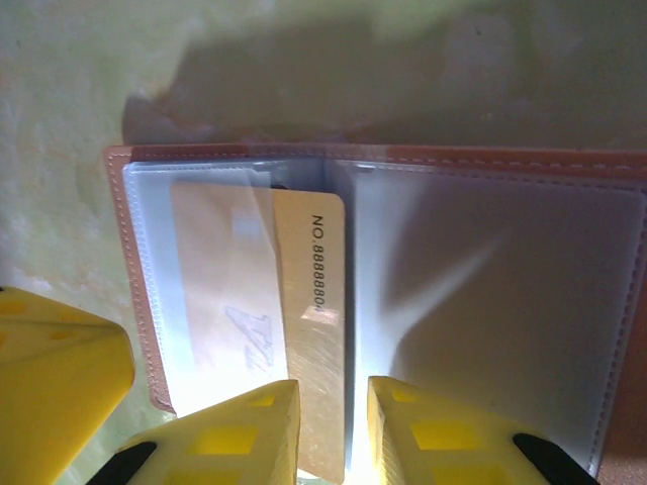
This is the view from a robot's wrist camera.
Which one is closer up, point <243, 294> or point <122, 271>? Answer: point <243, 294>
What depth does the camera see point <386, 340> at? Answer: 3.8 inches
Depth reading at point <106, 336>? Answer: 3.5 inches
